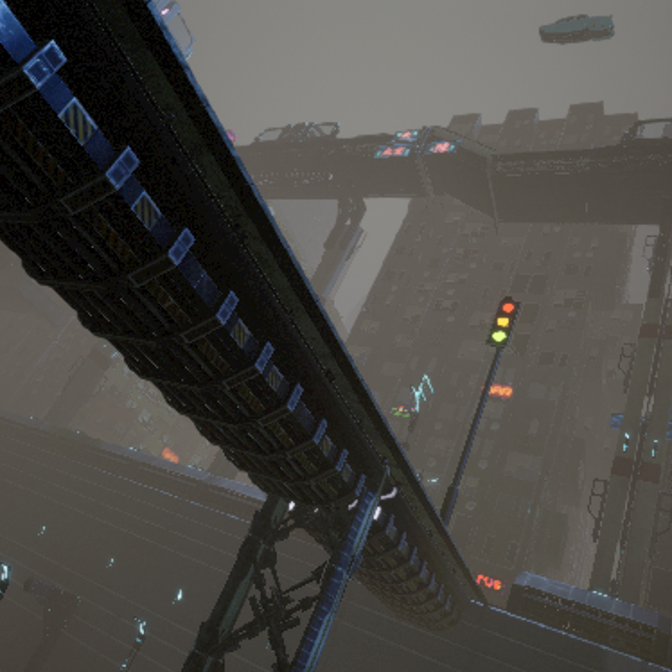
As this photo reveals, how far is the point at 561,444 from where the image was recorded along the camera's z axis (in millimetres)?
42136

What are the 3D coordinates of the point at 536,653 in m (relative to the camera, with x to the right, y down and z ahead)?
(7.91, 12.59, 22.24)

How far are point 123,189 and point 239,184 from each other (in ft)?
5.65

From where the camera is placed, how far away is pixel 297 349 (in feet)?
35.1

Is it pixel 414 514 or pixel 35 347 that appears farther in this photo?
pixel 35 347

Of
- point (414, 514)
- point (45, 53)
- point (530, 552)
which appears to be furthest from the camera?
point (530, 552)

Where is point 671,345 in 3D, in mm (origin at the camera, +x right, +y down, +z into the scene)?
(19018, 642, 33193)

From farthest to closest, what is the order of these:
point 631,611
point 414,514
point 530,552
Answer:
point 530,552 → point 631,611 → point 414,514

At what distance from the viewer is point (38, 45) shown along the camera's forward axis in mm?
6281

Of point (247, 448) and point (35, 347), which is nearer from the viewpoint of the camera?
point (247, 448)

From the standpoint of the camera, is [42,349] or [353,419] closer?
[353,419]

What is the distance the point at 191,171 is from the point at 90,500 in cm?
3308

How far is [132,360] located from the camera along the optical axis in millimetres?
10616

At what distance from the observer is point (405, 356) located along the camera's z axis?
159 ft

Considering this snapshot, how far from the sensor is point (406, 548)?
57.0 feet

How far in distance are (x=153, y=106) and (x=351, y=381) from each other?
6.64 m

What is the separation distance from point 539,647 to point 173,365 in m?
20.6

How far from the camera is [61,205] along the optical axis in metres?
7.07

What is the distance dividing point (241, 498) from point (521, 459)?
19.5 m

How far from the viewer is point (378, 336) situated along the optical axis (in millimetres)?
48800

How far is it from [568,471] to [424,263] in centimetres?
2292

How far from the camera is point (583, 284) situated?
4664 centimetres

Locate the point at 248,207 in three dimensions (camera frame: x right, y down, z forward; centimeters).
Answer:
(-132, -191, 875)
